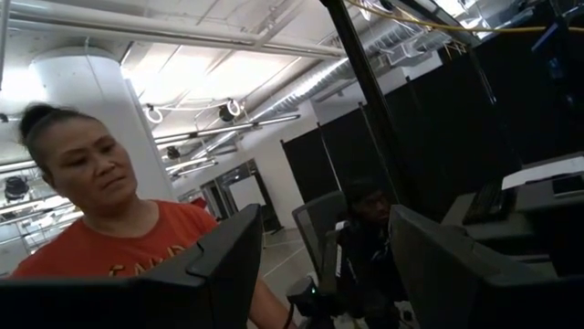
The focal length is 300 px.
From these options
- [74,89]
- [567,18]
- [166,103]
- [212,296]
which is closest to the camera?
[212,296]

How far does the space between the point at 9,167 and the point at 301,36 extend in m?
3.639

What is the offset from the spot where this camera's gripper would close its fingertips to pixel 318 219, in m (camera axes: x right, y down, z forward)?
(0.163, 0.364, 1.992)

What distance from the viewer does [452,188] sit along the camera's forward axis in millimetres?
2518

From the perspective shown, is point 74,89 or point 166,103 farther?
point 166,103

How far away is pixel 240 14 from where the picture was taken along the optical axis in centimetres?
297.5

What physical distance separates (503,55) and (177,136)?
438.7 centimetres

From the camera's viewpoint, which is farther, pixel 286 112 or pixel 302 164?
pixel 286 112

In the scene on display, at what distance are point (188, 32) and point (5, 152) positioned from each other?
249.1 cm

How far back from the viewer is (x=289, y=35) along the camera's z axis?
135.73 inches

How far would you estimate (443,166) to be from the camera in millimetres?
2539

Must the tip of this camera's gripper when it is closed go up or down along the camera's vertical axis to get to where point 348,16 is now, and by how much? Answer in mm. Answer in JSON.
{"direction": "up", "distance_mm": 396}

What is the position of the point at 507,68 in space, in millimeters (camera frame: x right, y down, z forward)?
(1588, -719, 2180)

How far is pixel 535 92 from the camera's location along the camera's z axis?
2.096 m

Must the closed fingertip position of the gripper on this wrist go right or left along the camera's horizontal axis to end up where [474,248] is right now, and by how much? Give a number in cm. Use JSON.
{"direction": "right", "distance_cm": 3.3}

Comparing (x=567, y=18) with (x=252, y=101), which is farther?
(x=252, y=101)

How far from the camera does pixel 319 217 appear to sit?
2.102 meters

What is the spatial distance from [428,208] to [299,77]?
471.8 centimetres

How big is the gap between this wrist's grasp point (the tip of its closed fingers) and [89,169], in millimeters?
652

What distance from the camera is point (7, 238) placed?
446.5cm

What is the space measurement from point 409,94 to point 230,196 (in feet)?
13.071

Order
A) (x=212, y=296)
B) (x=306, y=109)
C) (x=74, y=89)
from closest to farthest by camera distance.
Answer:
(x=212, y=296) < (x=74, y=89) < (x=306, y=109)

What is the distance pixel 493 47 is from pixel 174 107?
395.7 cm

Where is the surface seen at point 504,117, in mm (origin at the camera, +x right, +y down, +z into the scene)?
(1589, -365, 2222)

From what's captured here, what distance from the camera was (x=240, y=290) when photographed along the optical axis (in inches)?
3.14

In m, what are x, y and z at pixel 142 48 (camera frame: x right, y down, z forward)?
(-1.484, -1.142, 2.876)

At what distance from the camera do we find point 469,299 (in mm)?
62
